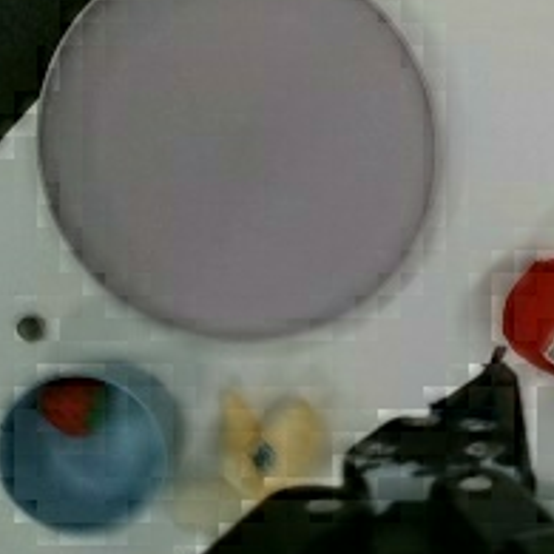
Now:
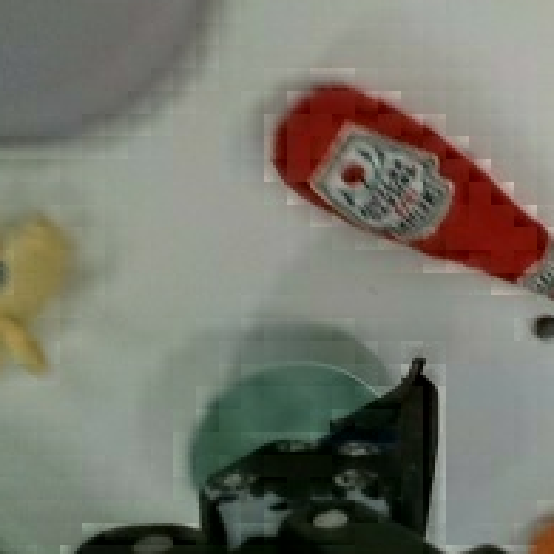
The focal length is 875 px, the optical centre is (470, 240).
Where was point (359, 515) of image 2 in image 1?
on the gripper
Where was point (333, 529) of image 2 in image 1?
on the gripper
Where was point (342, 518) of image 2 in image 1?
on the gripper
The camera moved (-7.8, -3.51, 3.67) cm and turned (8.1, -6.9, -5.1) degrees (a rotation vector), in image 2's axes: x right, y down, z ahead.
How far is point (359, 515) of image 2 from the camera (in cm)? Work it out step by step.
Match in image 1: it moves with the camera, so can't triangulate
Depth by eye ≈ 10.2 cm
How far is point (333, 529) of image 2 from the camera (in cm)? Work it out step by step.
Match in image 1: it moves with the camera, so can't triangulate
Depth by eye ≈ 9.9 cm
